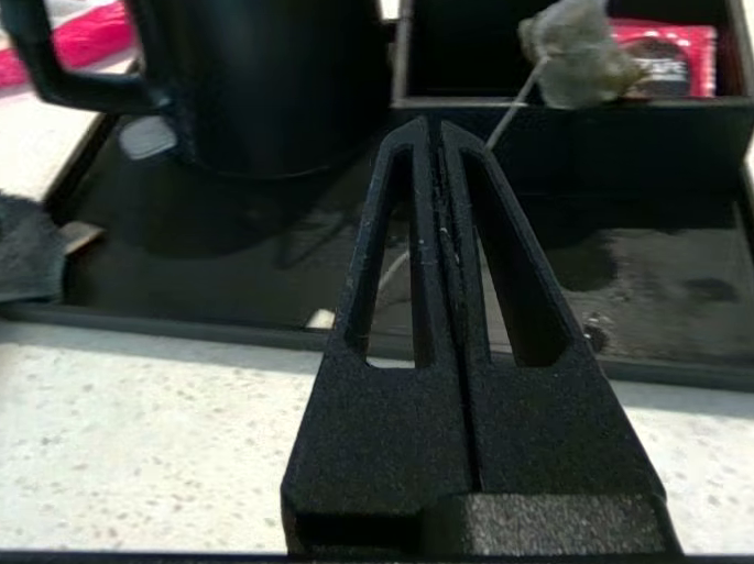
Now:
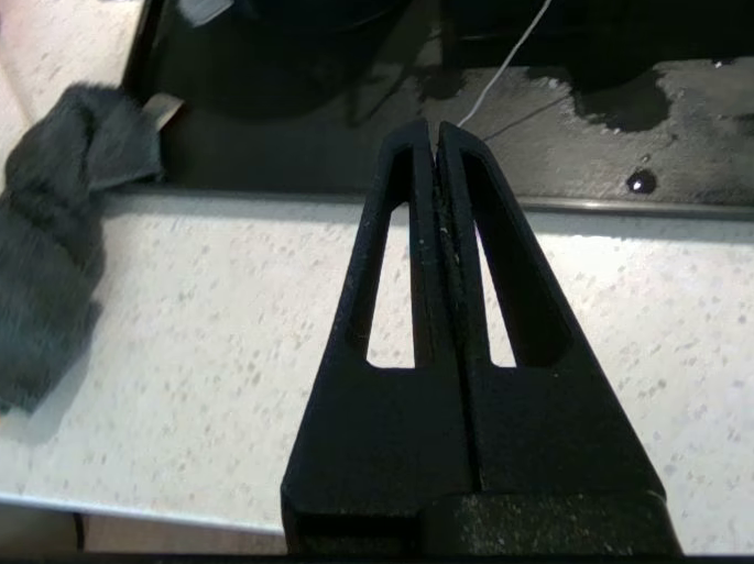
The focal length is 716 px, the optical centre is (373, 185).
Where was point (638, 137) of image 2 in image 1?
[586, 297]
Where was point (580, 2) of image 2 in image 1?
[525, 158]
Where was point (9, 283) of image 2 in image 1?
out of view
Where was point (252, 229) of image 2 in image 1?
[149, 368]
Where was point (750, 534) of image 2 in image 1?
out of view
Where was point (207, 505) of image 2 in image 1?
out of view
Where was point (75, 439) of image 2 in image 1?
out of view
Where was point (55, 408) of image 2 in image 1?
out of view
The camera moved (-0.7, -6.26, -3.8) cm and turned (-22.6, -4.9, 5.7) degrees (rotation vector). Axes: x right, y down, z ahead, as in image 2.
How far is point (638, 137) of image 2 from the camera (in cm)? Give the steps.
Same point in image 1: (586, 297)
Lens distortion: small
With the camera's turn undone = (586, 297) rotated by (22.6, 4.9, -5.7) degrees = (657, -17)
Shift in y = -17 - 137 = -154 px
Pixels from centre = -17 - 185 = -202 px
Depth = (focal length · move down - pixels from centre · move ahead) / shift = (716 · (-6.26) - (-202) · (-3.8)) / (-154) = (-4482.16 - 767.6) / (-154) = -5249.76 / (-154) = 34.1 cm
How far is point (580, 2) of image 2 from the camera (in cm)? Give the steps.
Same point in image 1: (525, 158)
Lens distortion: small
With the camera's turn undone = (525, 158) rotated by (22.6, 4.9, -5.7) degrees = (592, -171)
Shift in y = -171 - 2 = -173 px
Pixels from centre = -171 - 185 = -356 px
Depth = (focal length · move down - pixels from centre · move ahead) / shift = (716 · (-6.26) - (-356) · (-3.8)) / (-173) = (-4482.16 - 1352.8) / (-173) = -5834.96 / (-173) = 33.7 cm
